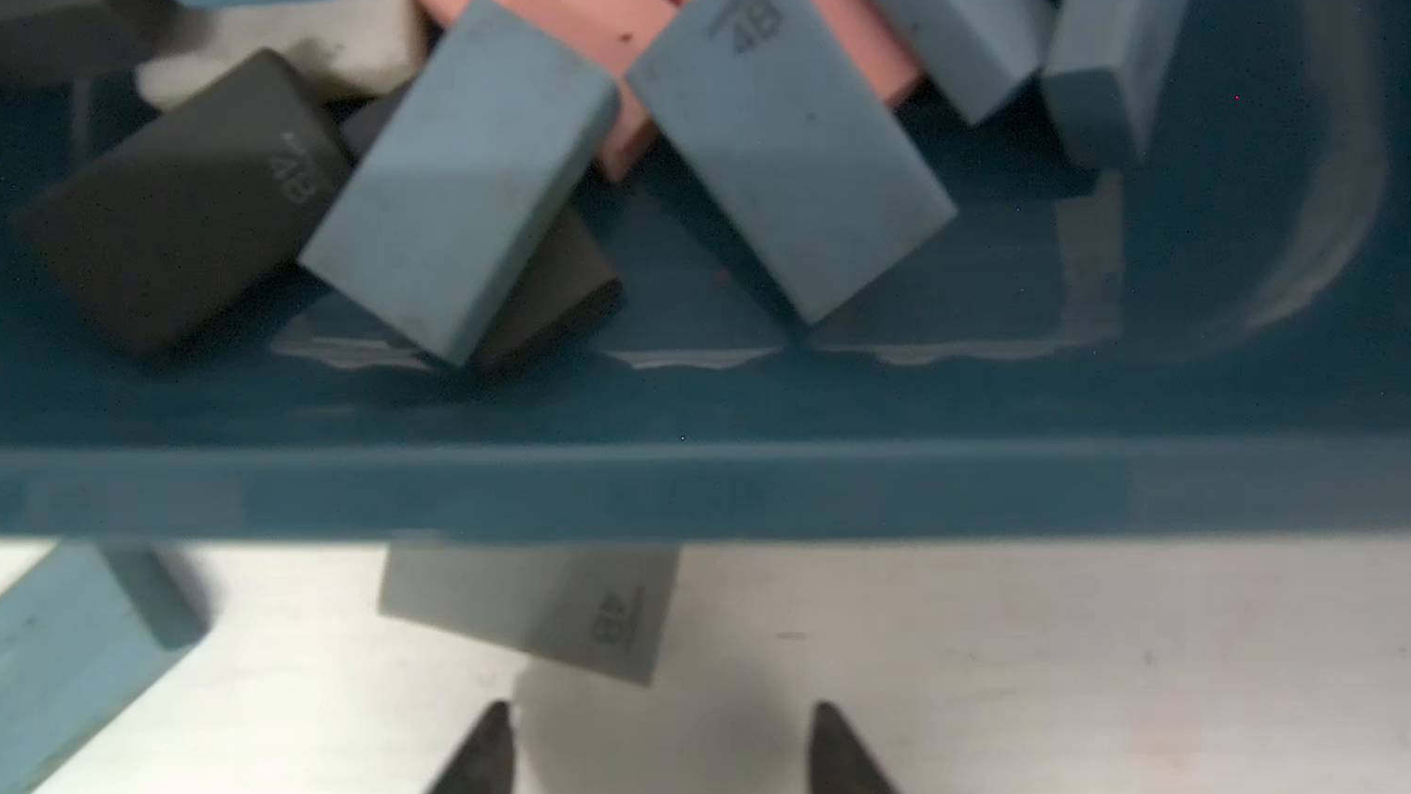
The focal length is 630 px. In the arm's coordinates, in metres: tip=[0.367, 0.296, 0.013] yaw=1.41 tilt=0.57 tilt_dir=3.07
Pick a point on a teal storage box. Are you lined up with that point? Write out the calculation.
Teal storage box: pixel (1341, 90)
Going straight down, the gripper lands at: (657, 725)
Error right in the picture: about 0.106 m
Error up in the picture: about 0.093 m
Picture right, in the arm's axes = (cos(yaw), sin(yaw)) = (cos(1.41), sin(1.41)) = (0.160, 0.987)
Picture up, in the arm's axes = (-sin(yaw), cos(yaw)) = (-0.987, 0.160)
Move = error right * picture right + error up * picture up = 0.106 * (0.160, 0.987) + 0.093 * (-0.987, 0.160) = (-0.075, 0.120) m
Goal = tip + move = (0.367, 0.296) + (-0.075, 0.120) = (0.292, 0.416) m
Length of the move = sqrt((-0.075)^2 + 0.120^2) = 0.142 m
Lined up (within 0.02 m)? 0.142 >= 0.02, so no
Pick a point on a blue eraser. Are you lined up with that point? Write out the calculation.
Blue eraser: pixel (768, 109)
Going straight down, the gripper lands at: (657, 725)
Error right in the picture: about 0.016 m
Error up in the picture: about 0.083 m
Picture right, in the arm's axes = (cos(yaw), sin(yaw)) = (cos(1.41), sin(1.41)) = (0.160, 0.987)
Picture up, in the arm's axes = (-sin(yaw), cos(yaw)) = (-0.987, 0.160)
Move = error right * picture right + error up * picture up = 0.016 * (0.160, 0.987) + 0.083 * (-0.987, 0.160) = (-0.079, 0.029) m
Goal = tip + move = (0.367, 0.296) + (-0.079, 0.029) = (0.288, 0.325) m
Length of the move = sqrt((-0.079)^2 + 0.029^2) = 0.084 m
Lined up (within 0.02 m)? 0.084 >= 0.02, so no
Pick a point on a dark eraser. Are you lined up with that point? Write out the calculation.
Dark eraser: pixel (194, 210)
Going straight down, the gripper lands at: (657, 725)
Error right in the picture: about -0.069 m
Error up in the picture: about 0.073 m
Picture right, in the arm's axes = (cos(yaw), sin(yaw)) = (cos(1.41), sin(1.41)) = (0.160, 0.987)
Picture up, in the arm's axes = (-sin(yaw), cos(yaw)) = (-0.987, 0.160)
Move = error right * picture right + error up * picture up = -0.069 * (0.160, 0.987) + 0.073 * (-0.987, 0.160) = (-0.083, -0.056) m
Goal = tip + move = (0.367, 0.296) + (-0.083, -0.056) = (0.284, 0.240) m
Length of the move = sqrt((-0.083)^2 + (-0.056)^2) = 0.100 m
Lined up (within 0.02 m)? 0.100 >= 0.02, so no
